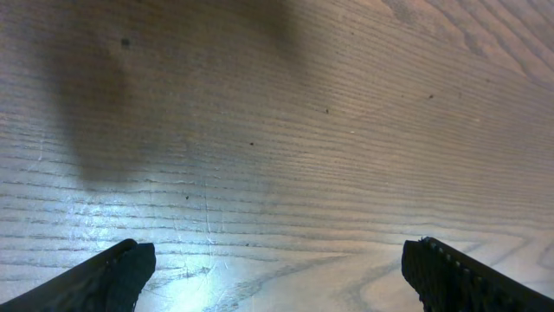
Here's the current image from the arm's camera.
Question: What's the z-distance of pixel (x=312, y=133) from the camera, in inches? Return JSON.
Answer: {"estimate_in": 7.4}

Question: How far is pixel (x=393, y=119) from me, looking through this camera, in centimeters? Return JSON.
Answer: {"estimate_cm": 21.4}

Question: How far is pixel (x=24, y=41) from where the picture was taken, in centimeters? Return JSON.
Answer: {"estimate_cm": 11.8}

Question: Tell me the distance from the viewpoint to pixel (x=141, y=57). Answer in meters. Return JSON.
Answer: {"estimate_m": 0.137}

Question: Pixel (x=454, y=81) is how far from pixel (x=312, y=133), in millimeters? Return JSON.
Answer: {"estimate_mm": 142}

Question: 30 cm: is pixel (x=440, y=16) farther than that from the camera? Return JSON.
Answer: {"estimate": false}

